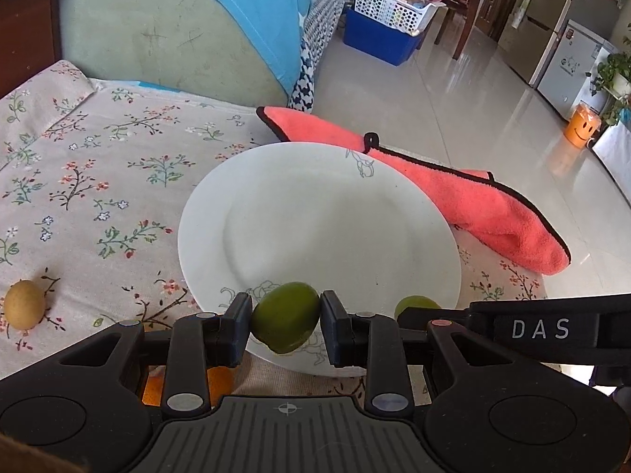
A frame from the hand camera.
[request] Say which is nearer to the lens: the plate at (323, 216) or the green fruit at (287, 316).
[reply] green fruit
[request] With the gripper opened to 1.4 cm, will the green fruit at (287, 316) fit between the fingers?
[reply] No
